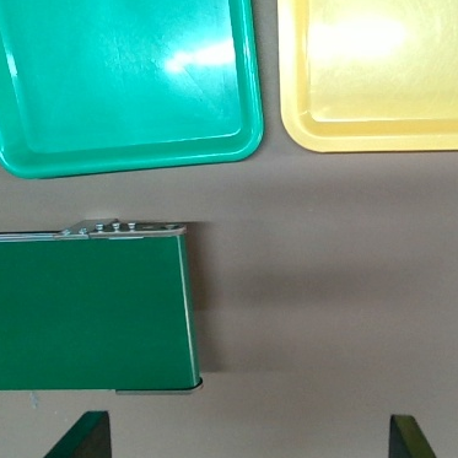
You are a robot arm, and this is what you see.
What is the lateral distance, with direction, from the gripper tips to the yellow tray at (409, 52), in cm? right: 12.2
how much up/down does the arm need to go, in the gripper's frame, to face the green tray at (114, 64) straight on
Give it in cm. up: 20.1
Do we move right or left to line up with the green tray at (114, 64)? left
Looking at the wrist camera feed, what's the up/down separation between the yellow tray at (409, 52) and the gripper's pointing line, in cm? up: 20.6
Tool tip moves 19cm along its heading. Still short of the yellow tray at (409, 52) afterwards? Yep
